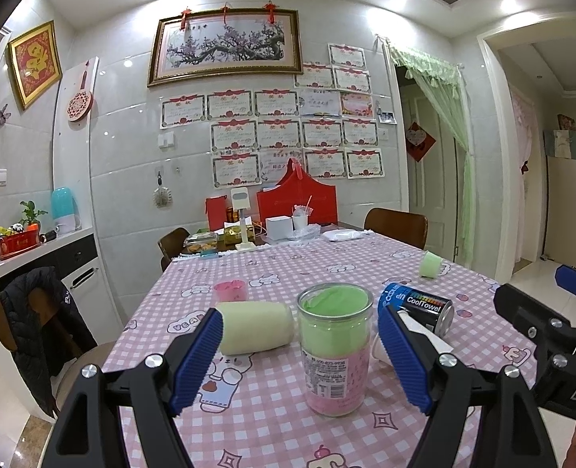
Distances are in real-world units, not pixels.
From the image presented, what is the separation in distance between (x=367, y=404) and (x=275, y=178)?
52.56 inches

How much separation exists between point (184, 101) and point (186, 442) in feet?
5.080

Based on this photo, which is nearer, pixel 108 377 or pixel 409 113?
pixel 108 377

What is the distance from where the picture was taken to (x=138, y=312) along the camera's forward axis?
46.5cm

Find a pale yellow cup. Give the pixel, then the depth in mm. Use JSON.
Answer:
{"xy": [255, 328], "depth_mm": 313}

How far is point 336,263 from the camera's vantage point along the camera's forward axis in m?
0.700

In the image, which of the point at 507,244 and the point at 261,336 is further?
the point at 507,244

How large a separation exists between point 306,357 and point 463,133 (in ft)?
7.813

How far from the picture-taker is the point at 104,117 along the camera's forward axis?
111.0cm

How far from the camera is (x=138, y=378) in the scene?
0.197 feet

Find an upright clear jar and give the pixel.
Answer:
(333,350)

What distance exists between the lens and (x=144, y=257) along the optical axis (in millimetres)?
1330

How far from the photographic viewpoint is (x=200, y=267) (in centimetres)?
76.7

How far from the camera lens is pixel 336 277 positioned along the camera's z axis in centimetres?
60.1

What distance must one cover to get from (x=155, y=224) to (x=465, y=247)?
258.7 cm

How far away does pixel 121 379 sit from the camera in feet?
0.206

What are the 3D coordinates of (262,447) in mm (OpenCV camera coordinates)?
(-28, 207, 172)

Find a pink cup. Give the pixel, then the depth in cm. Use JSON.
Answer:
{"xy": [229, 291], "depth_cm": 41.0}

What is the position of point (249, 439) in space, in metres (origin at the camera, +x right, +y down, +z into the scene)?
(-0.042, 0.206, 0.183)

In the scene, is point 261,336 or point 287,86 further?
point 287,86
